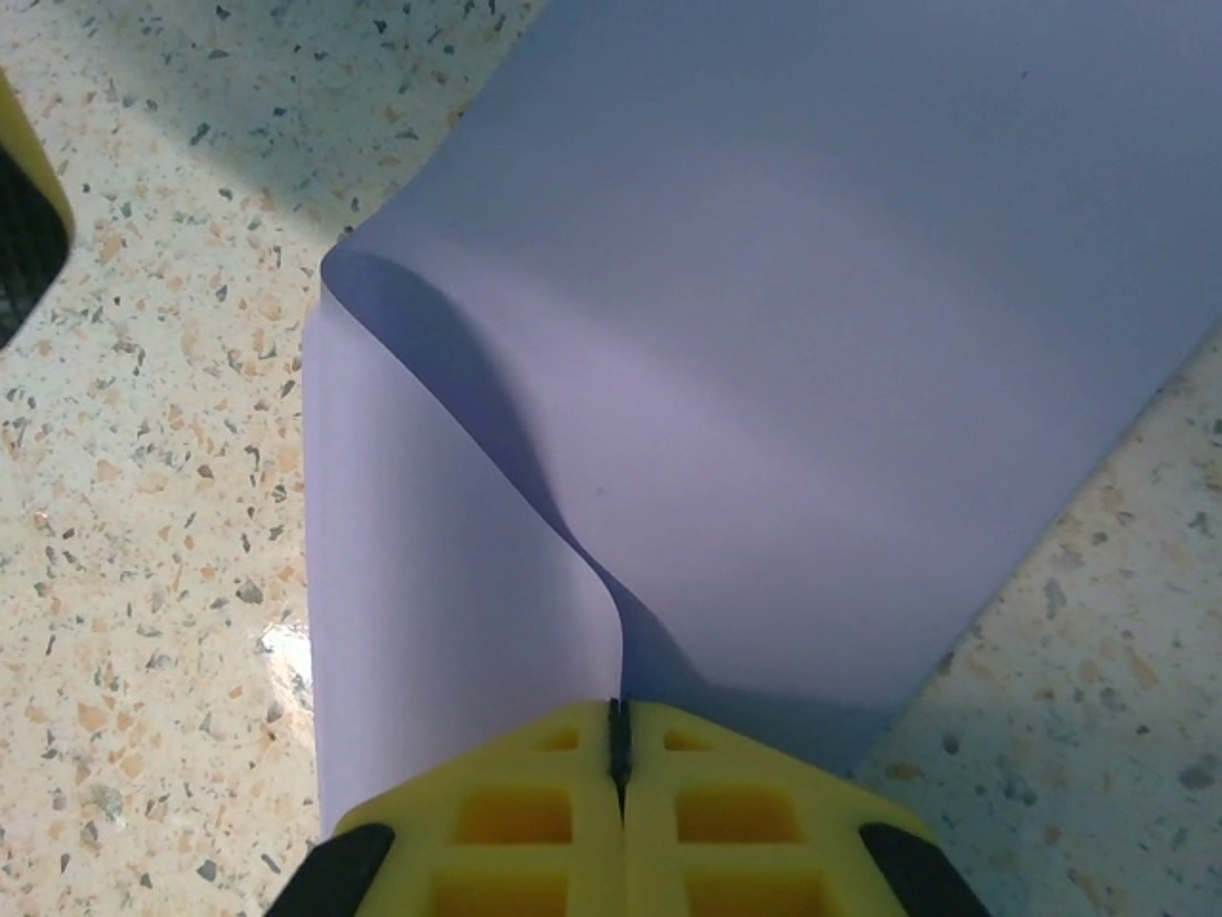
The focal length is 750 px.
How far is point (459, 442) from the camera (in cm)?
10.6
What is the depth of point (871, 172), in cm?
9.9
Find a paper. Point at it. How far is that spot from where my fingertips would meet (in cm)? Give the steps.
Where the fingertips would meet: pixel (624, 744), depth ≈ 9.3 cm
Paper: pixel (766, 310), depth ≈ 10.0 cm
Ahead = object depth - fingertip depth = 10.0 - 9.3 = 0.7 cm
Right of the fingertips ≈ 1.9 cm
Down from the fingertips ≈ -5.5 cm
Total distance = √(ahead² + right² + down²) = √(0.7² + 1.9² + (-5.5)²) = 5.9 cm
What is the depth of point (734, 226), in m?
0.10
